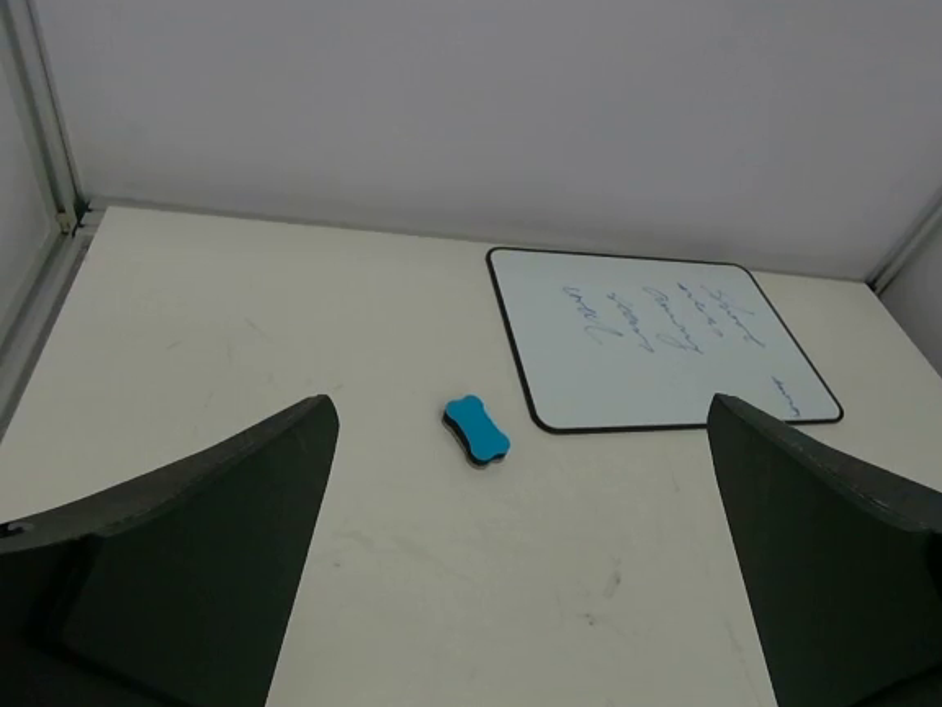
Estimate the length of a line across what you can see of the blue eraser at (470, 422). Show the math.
True span ~ 7.3 cm
Opposite edges: (456, 399), (495, 460)
Apparent span = sqrt((495 - 456)**2 + (460 - 399)**2) = 72 px
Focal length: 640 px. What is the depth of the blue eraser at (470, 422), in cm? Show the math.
Depth = focal length * true span / apparent span = 640 * 7.3 / 72 = 64.9 cm
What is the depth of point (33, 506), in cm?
47.9
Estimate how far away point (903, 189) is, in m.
0.95
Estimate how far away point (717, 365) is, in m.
0.80
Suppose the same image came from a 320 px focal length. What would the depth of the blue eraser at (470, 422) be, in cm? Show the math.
Depth = focal length * true span / apparent span = 320 * 7.3 / 72 = 32.4 cm
